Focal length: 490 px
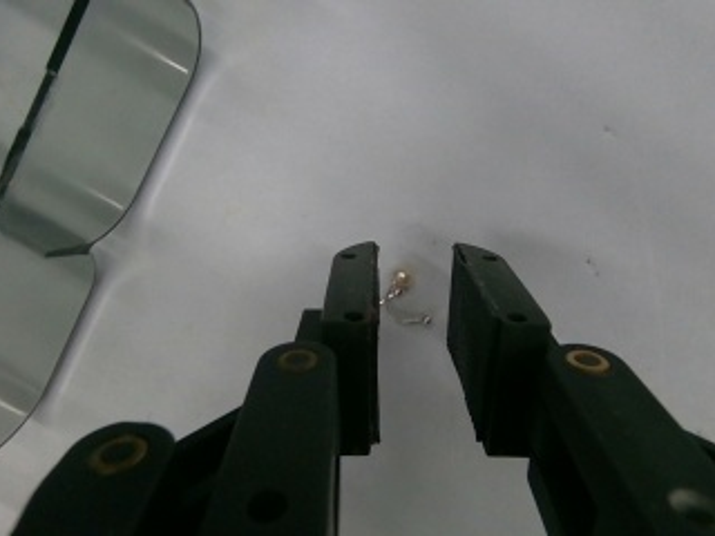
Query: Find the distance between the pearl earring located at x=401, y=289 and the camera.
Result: Approx. 12.3 centimeters
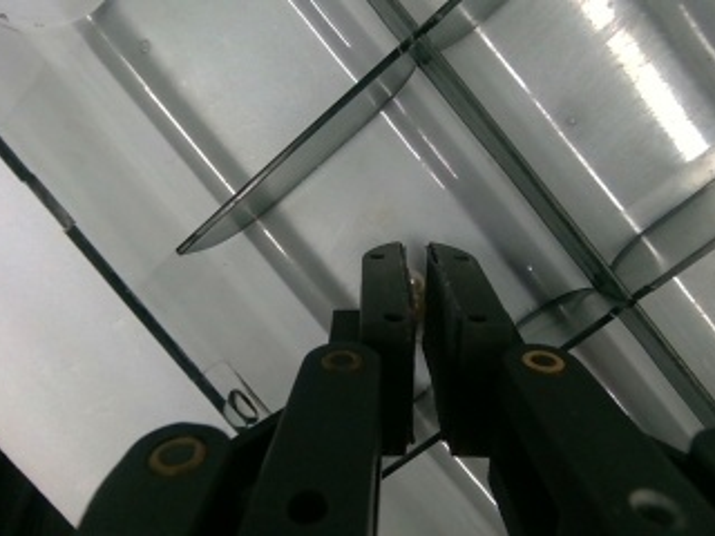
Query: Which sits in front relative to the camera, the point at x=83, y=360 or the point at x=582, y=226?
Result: The point at x=582, y=226
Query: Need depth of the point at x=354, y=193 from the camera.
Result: Approx. 11.0 centimeters
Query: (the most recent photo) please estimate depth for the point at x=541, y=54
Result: Approx. 9.9 centimeters
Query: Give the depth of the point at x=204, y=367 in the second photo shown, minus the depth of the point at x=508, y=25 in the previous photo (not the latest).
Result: -3.3 centimeters
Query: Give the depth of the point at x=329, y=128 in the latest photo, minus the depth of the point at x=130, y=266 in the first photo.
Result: -3.5 centimeters
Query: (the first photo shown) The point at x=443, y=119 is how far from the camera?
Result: Approx. 11.7 centimeters
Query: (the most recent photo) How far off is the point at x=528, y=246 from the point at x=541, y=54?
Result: Approx. 4.0 centimeters
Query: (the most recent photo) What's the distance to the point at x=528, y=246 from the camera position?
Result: Approx. 10.6 centimeters
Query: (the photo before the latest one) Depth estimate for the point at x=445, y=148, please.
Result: Approx. 11.8 centimeters
